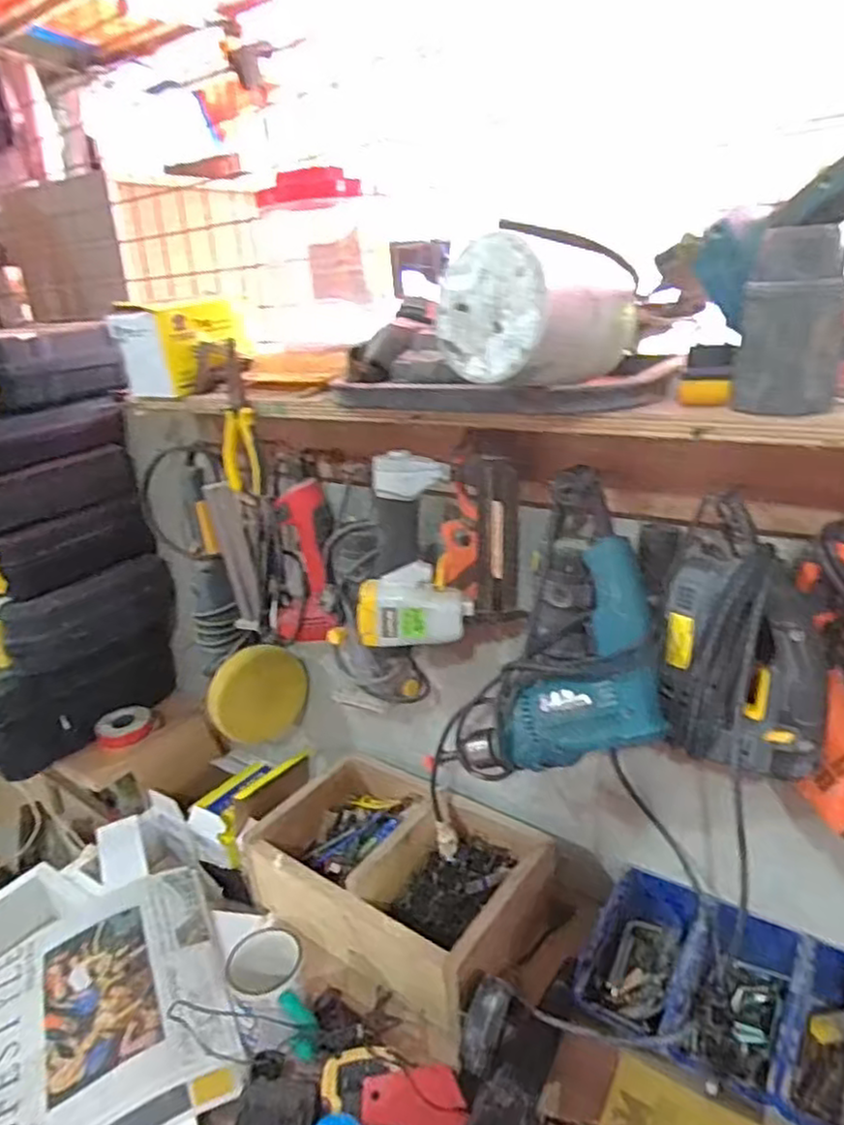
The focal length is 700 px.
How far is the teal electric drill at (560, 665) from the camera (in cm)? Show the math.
Edges: (558, 541), (557, 768)
Actual size ≈ 22.0 cm
Size in the image = √((558 − 557)² + (768 − 541)²) = 227 px
Distance = focal length × actual size / size in the image = 700 × 22.0 / 227 = 67.8 cm
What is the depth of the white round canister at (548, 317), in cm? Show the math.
Edges: (436, 310), (636, 310)
Actual size ≈ 16.0 cm
Size in the image = 636 − 436 = 200 px
Distance = focal length × actual size / size in the image = 700 × 16.0 / 200 = 56.0 cm
